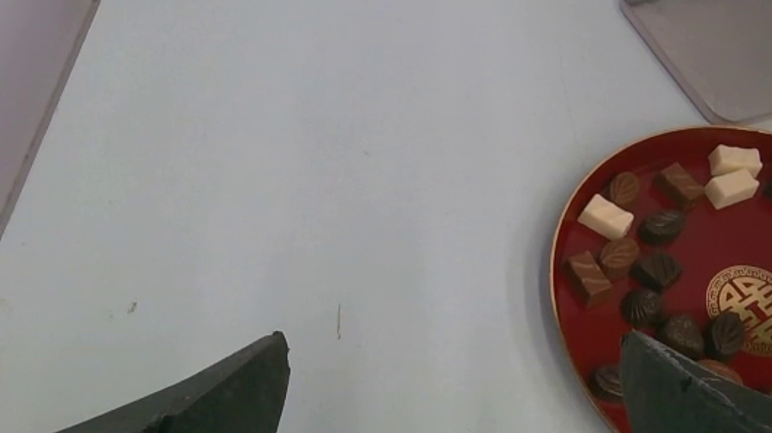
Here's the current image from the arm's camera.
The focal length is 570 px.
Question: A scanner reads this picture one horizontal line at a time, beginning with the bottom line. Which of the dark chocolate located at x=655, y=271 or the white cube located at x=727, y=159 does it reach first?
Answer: the dark chocolate

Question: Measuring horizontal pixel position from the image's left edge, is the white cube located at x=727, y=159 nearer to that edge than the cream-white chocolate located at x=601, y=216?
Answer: no

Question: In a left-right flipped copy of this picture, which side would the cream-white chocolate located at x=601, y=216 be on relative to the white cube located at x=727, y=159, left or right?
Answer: right

